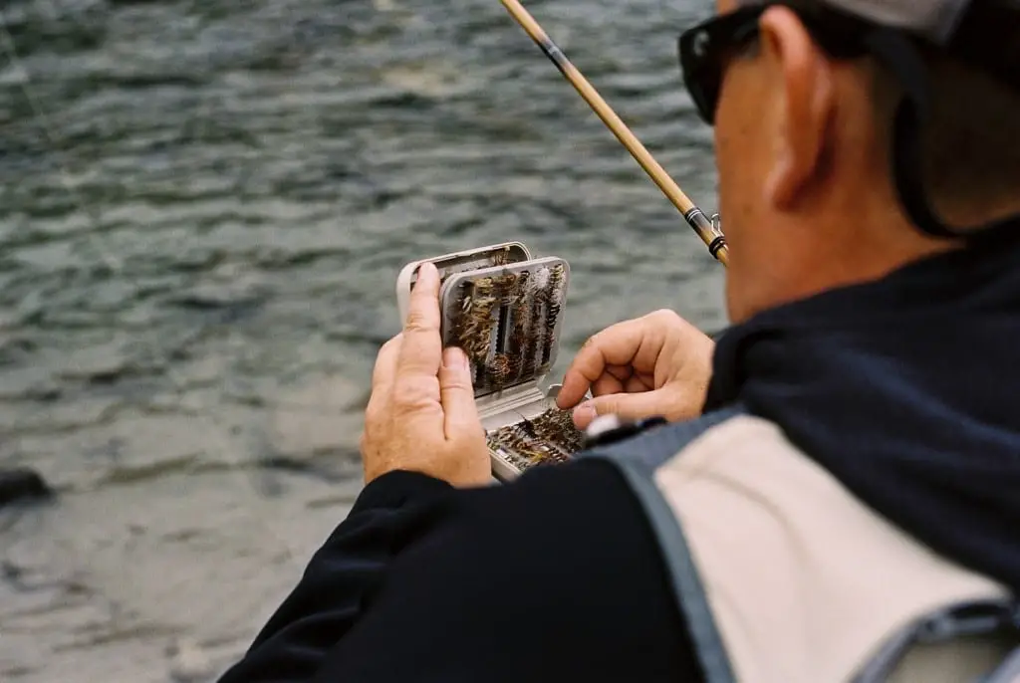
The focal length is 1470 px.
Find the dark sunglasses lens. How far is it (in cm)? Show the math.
Location: (701, 72)
Opposite edges: (692, 29), (709, 123)
Apparent size = √((709 - 692)² + (123 - 29)²) = 96 px
Real size ≈ 4.3 cm
Distance = focal length × real size / apparent size = 1470 × 4.3 / 96 = 65.8 cm
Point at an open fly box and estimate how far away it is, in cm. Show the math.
Location: (507, 345)
Opposite edges: (478, 250), (542, 464)
Apparent size = √((542 - 478)² + (464 - 250)²) = 223 px
Real size ≈ 14.9 cm
Distance = focal length × real size / apparent size = 1470 × 14.9 / 223 = 98.2 cm
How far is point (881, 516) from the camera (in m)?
0.561
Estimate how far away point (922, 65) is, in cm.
58.0
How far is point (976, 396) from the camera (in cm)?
56.7
